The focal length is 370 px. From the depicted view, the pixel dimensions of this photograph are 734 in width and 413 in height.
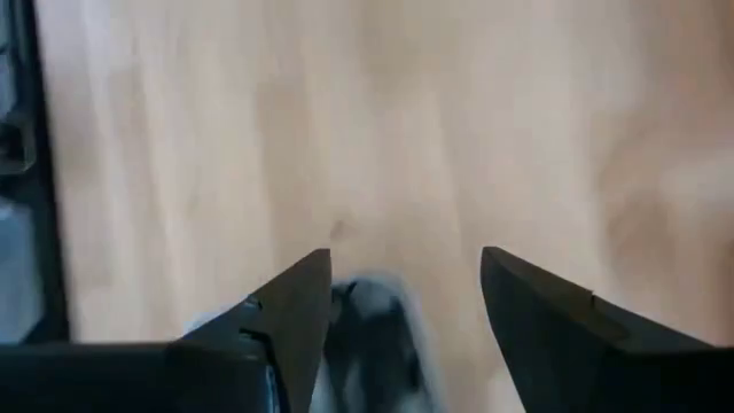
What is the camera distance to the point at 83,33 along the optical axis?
12.63 inches

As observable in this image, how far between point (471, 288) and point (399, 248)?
0.059 m

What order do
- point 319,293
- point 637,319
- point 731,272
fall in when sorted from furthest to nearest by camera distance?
point 731,272 > point 319,293 > point 637,319

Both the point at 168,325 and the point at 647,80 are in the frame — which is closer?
the point at 647,80

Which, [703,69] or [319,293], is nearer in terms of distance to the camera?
[319,293]

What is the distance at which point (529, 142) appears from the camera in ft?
0.870

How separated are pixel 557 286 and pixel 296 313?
0.054 m

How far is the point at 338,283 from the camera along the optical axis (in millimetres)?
280

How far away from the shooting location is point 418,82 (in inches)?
10.94

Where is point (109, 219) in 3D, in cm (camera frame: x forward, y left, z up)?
(31.2, 21.7, -1.3)

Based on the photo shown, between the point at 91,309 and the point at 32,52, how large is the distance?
0.766 feet

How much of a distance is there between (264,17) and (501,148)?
212 millimetres

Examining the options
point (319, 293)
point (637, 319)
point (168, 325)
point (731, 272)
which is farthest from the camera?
point (168, 325)

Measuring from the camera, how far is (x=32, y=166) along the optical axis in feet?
1.035

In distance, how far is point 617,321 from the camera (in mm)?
63

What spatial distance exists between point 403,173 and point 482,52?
10.6 centimetres

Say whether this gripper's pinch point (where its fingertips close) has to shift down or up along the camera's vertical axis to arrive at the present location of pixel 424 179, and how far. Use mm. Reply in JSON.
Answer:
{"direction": "up", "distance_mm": 37}

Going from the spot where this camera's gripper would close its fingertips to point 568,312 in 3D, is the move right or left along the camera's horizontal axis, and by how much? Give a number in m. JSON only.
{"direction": "right", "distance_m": 0.026}

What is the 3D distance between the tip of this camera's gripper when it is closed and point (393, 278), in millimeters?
171

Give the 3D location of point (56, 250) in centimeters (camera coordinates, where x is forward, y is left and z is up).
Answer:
(31.6, 26.6, -4.0)

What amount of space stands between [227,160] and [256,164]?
25 mm

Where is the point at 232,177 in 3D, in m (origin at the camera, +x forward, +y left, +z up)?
(0.297, 0.107, 0.022)

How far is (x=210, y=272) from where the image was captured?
0.975 ft

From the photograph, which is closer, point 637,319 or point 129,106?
point 637,319

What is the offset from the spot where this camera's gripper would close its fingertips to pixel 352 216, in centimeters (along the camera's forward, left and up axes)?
(17.3, 2.1, 1.0)

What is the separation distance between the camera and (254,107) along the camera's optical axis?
0.971ft

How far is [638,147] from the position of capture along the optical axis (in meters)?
0.255
